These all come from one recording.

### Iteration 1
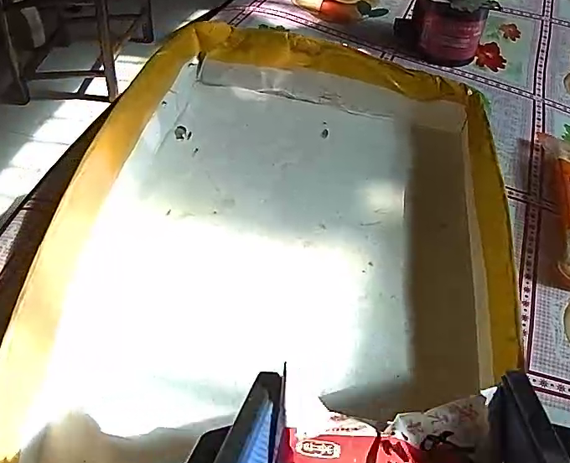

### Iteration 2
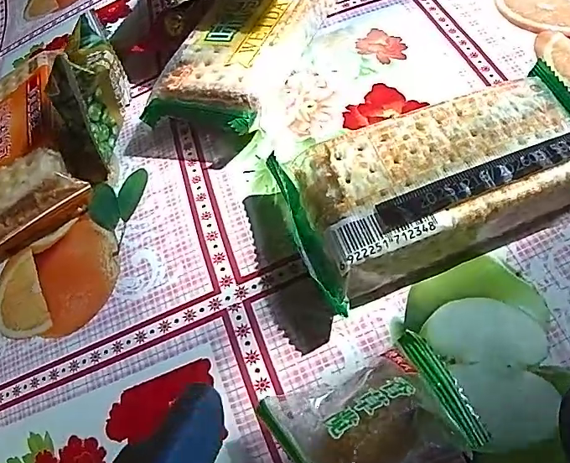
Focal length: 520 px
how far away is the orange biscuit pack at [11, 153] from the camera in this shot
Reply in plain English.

I'd say 20.8 centimetres.

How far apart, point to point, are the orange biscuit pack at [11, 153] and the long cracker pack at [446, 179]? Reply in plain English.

About 18.4 centimetres apart.

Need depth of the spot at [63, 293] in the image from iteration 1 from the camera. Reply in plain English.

It's 20.1 centimetres away.

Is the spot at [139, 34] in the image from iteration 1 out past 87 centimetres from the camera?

yes

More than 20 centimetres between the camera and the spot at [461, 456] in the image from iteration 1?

no

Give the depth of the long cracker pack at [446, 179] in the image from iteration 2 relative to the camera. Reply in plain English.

That's 14.8 centimetres.

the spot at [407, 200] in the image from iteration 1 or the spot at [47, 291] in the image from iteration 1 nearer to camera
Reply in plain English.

Pretty sure it's the spot at [47, 291] in the image from iteration 1.

